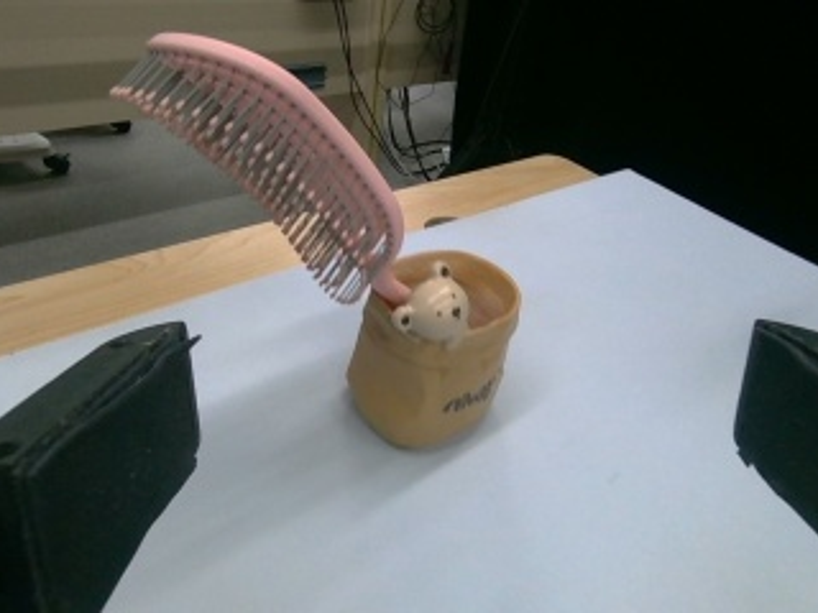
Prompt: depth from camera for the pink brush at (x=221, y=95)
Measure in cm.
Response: 17.7 cm

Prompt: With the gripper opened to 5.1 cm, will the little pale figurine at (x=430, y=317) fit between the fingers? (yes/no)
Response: Yes

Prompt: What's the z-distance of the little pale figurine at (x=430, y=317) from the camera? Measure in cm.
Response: 23.1 cm

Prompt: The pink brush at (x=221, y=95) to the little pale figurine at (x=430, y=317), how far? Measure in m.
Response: 0.114 m

